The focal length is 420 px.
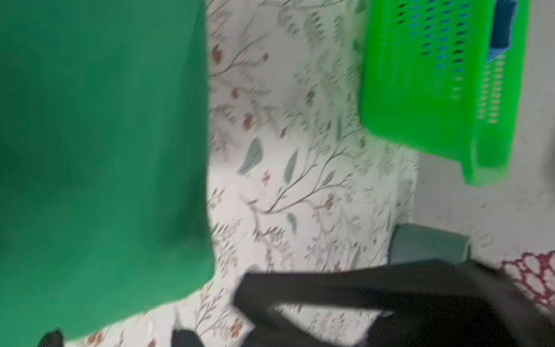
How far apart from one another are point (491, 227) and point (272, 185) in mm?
482

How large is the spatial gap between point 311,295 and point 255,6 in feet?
0.624

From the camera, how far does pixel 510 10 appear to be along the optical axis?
0.564 metres

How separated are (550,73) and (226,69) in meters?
0.575

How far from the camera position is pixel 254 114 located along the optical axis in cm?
30.2

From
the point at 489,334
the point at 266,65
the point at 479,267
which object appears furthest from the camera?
the point at 266,65

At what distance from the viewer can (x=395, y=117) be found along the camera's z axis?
456mm

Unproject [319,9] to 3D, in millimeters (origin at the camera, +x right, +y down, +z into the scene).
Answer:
(33, -129, 369)

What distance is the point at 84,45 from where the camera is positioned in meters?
0.114

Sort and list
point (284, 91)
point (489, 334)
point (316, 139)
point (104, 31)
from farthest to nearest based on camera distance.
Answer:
point (316, 139) > point (284, 91) > point (489, 334) > point (104, 31)

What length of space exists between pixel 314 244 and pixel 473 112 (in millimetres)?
162

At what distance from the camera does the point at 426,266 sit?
185 mm

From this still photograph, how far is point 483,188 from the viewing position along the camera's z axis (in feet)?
2.393

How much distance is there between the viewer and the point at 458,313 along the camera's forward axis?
0.176 m

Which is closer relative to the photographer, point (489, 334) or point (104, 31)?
point (104, 31)

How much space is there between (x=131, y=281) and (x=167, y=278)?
2.2cm

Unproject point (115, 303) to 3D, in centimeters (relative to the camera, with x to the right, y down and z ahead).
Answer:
(-5.9, 4.6, 14.9)

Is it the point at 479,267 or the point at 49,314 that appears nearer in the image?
the point at 49,314

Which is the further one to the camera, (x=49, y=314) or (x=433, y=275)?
(x=433, y=275)

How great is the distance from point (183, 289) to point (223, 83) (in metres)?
0.126

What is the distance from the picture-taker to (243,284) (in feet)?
0.524

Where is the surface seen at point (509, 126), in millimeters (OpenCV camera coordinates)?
(254, -58, 614)

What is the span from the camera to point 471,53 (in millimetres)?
403
